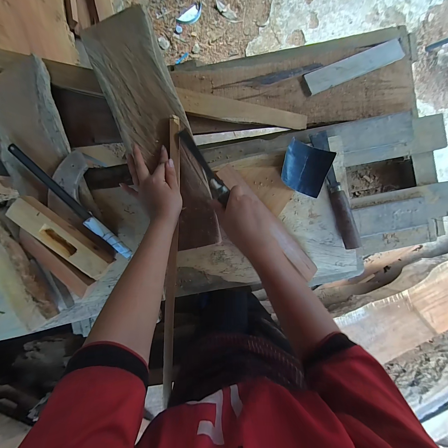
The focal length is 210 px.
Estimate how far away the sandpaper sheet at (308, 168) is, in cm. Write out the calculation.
Opposite edges: (313, 147), (297, 192)
True size ≈ 9.9 cm
Apparent size = sqrt((313 - 297)^2 + (192 - 147)^2) = 48 px
Depth = focal length * true size / apparent size = 210 * 9.9 / 48 = 43.3 cm
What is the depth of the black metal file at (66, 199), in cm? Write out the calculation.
Opposite edges: (7, 147), (131, 258)
True size ≈ 33.4 cm
Apparent size = sqrt((131 - 7)^2 + (258 - 147)^2) = 166 px
Depth = focal length * true size / apparent size = 210 * 33.4 / 166 = 42.3 cm
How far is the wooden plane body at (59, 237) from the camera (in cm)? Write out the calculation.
Opposite edges: (13, 202), (106, 270)
True size ≈ 22.7 cm
Apparent size = sqrt((106 - 13)^2 + (270 - 202)^2) = 115 px
Depth = focal length * true size / apparent size = 210 * 22.7 / 115 = 41.5 cm
